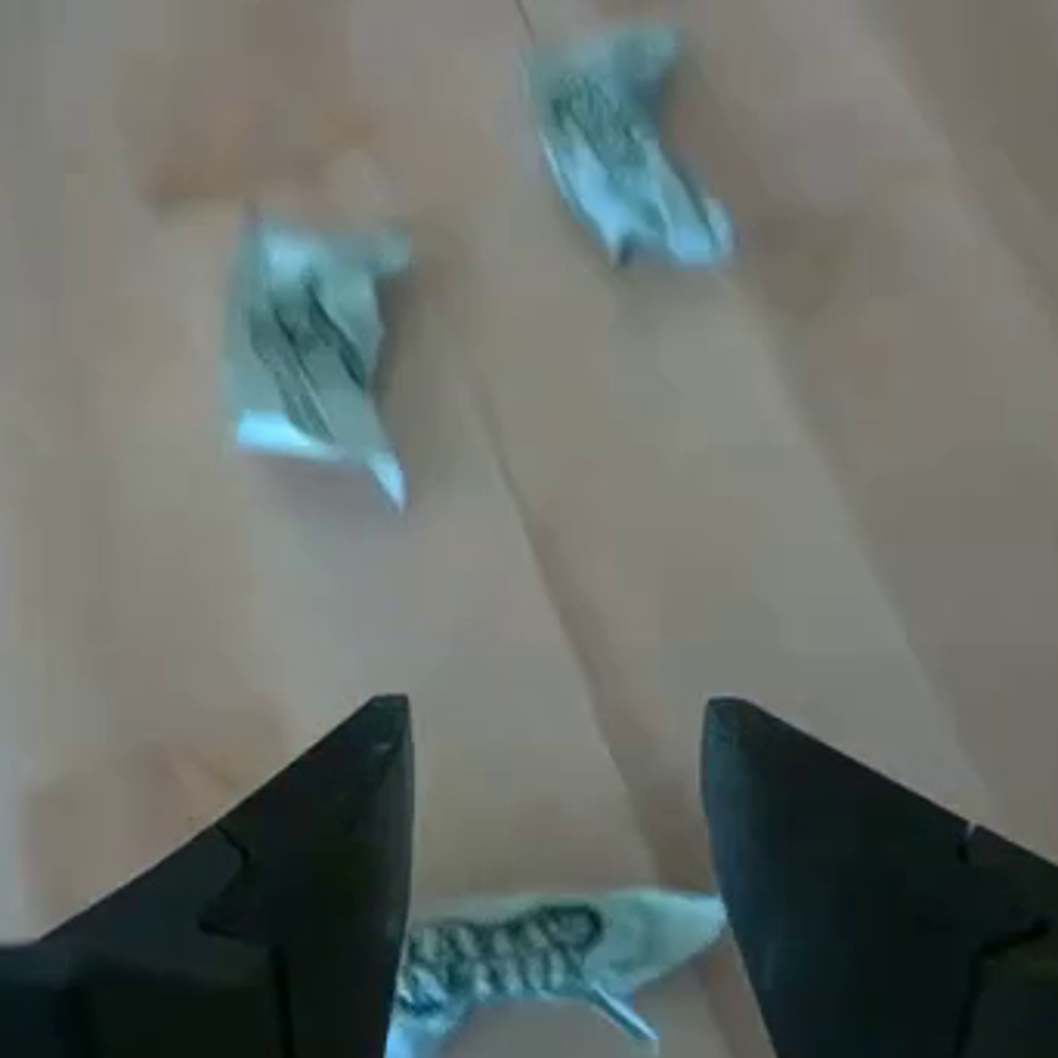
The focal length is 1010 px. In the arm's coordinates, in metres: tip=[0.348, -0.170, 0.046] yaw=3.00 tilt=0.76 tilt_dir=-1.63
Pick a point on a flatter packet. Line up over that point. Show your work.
Flatter packet: at (307, 329)
Going straight down, the gripper lands at: (562, 798)
Offset right in the image ~ -0.038 m
Offset up in the image ~ 0.073 m
Image right, in the arm's axes = (cos(yaw), sin(yaw)) = (cos(3.00), sin(3.00)) = (-0.990, 0.141)
Image up, in the arm's axes = (-sin(yaw), cos(yaw)) = (-0.141, -0.990)
Move = offset right * image right + offset up * image up = -0.038 * (-0.990, 0.141) + 0.073 * (-0.141, -0.990) = (0.027, -0.078) m
New position = tip + move = (0.348, -0.170) + (0.027, -0.078) = (0.375, -0.248) m
Length of the move = sqrt(0.027**2 + (-0.078)**2) = 0.083 m
Lined up before the move (within 0.02 m)? 0.083 >= 0.02, so no
